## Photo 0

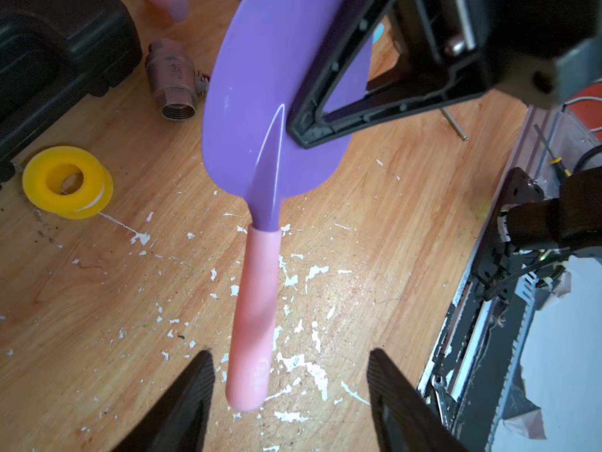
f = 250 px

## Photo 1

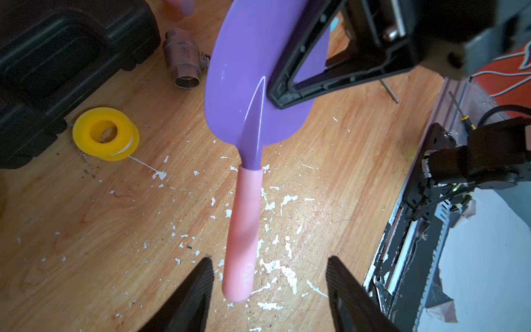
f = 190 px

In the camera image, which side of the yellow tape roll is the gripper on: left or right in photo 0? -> Right
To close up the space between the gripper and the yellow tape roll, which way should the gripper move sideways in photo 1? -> Left
